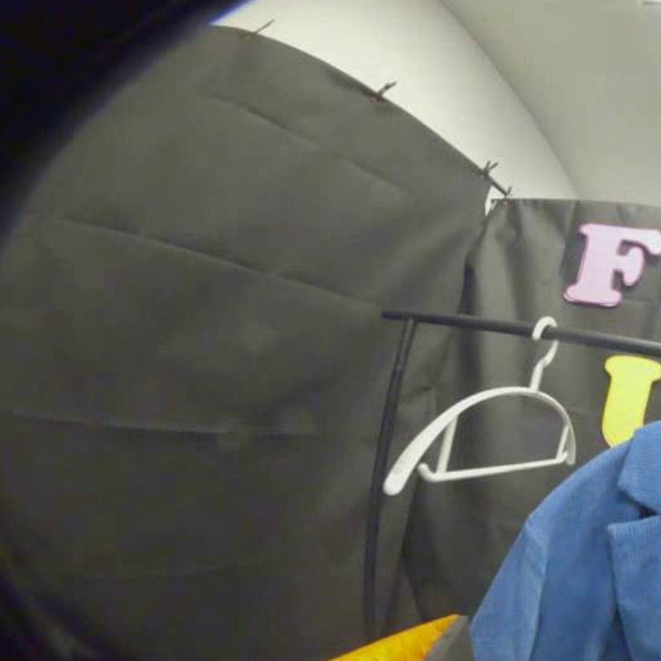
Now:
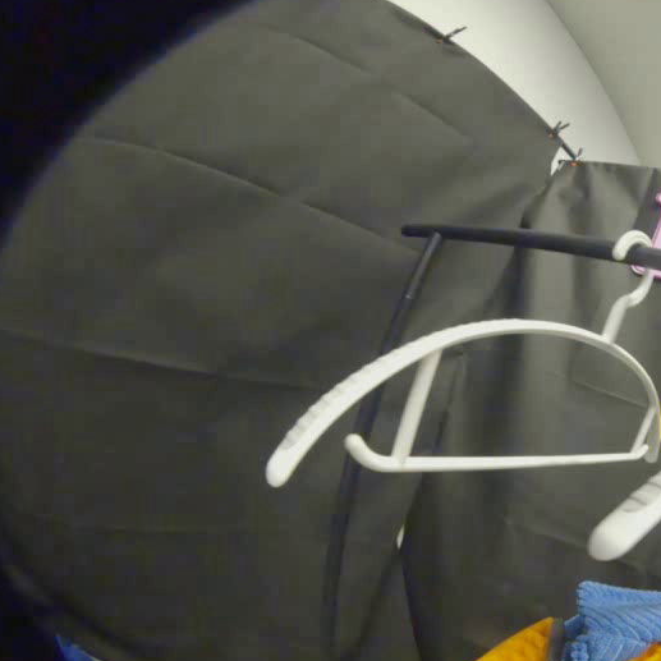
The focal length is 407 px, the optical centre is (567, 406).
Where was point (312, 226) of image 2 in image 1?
[292, 295]
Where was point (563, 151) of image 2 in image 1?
[494, 190]
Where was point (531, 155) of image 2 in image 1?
[467, 200]
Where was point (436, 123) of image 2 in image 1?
[380, 185]
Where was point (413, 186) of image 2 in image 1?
[369, 247]
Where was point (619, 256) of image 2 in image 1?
[536, 337]
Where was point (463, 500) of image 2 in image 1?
[448, 508]
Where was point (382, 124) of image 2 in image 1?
[335, 194]
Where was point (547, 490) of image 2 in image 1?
[516, 492]
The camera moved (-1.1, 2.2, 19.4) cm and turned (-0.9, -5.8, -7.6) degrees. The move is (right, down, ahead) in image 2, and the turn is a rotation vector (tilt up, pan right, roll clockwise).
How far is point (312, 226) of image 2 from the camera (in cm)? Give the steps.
Same point in image 1: (292, 295)
Lens distortion: too large to triangulate
Estimated depth ≈ 60.6 cm
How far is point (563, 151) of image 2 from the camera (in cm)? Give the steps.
Same point in image 1: (494, 190)
Lens distortion: too large to triangulate
Estimated depth ≈ 114.5 cm
